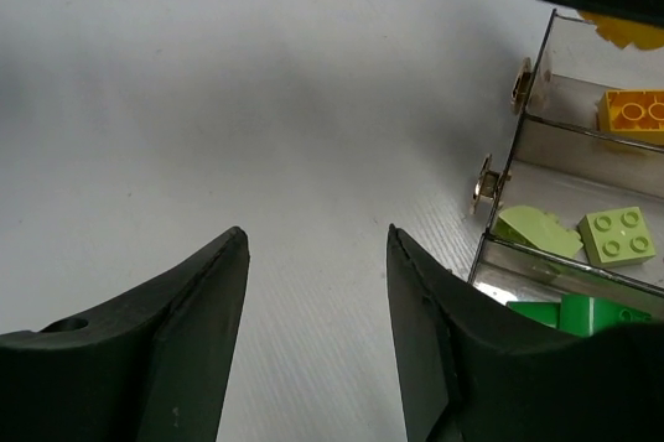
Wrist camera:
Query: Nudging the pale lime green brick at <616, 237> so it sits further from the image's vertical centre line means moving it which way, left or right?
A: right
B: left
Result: A
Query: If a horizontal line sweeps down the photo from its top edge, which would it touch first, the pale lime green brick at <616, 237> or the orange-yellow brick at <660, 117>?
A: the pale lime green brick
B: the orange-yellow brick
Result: B
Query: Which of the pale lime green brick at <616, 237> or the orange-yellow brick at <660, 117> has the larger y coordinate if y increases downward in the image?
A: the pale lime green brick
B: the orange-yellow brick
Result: A
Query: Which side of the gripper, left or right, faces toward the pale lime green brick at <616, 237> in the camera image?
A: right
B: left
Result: A
